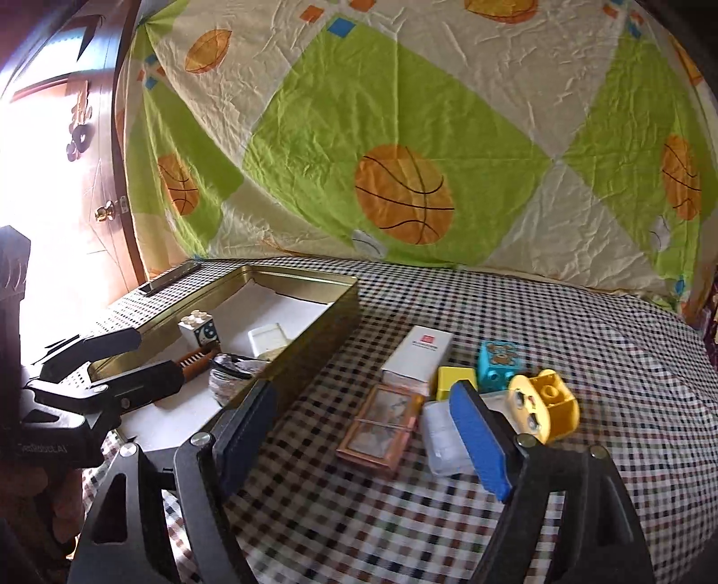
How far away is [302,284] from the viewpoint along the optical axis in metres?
0.366

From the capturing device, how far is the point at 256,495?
0.143m

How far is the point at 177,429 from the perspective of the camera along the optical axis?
0.181 meters

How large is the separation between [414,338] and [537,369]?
133 millimetres

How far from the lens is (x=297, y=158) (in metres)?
0.405

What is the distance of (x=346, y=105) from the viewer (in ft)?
1.112

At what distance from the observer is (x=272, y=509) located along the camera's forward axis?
0.137m

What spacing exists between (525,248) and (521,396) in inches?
11.33

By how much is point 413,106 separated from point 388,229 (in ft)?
0.670

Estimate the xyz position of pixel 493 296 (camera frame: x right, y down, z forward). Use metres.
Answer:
(0.190, -0.019, 0.369)

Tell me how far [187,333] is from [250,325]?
0.273 feet

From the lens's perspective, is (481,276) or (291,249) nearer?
(481,276)

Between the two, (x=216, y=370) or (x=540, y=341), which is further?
(x=540, y=341)

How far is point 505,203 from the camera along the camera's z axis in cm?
35.0

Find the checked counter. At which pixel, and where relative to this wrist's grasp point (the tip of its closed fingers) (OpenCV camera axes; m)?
(448, 297), offset (0.120, -0.054, 0.244)

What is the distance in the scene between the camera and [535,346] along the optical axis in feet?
0.868

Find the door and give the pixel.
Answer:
(105, 188)

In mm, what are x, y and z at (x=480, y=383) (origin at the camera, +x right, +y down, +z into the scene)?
(103, 64, 218)

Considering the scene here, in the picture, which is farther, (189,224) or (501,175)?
(189,224)
